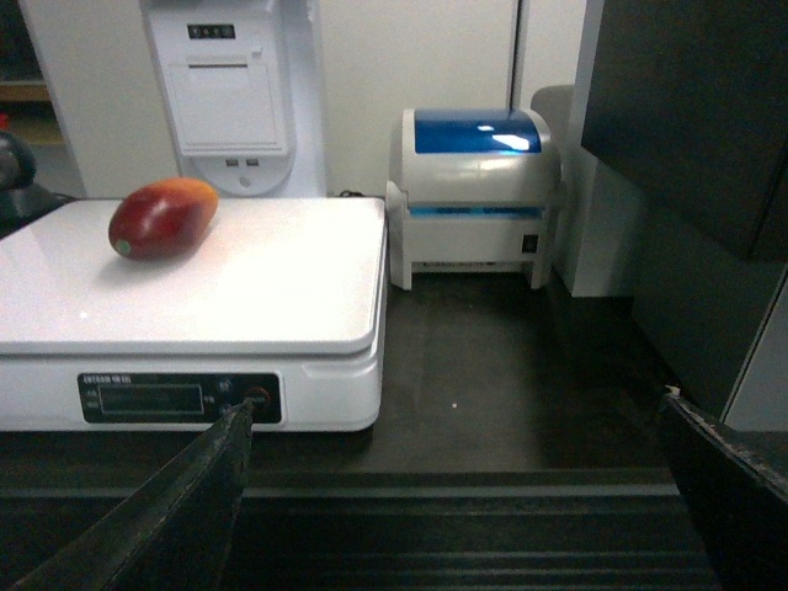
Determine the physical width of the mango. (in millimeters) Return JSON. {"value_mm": 78}
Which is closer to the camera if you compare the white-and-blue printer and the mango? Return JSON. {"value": "mango"}
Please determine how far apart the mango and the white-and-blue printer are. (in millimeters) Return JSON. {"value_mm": 286}
